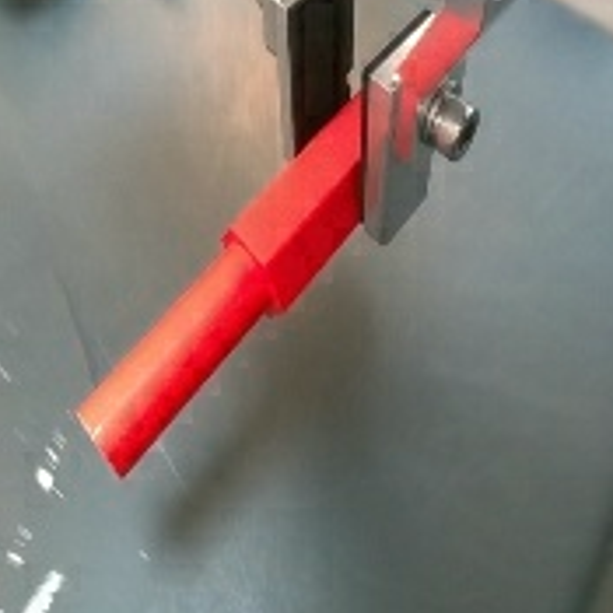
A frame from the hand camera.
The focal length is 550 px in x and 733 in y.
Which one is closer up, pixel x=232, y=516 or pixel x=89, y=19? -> pixel x=232, y=516
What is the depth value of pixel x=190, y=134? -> 8.5 inches
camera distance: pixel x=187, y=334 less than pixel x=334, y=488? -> yes
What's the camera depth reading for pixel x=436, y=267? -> 7.5 inches
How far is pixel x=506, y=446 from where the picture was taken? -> 6.6 inches
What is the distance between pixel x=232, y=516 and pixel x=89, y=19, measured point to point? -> 7.2 inches
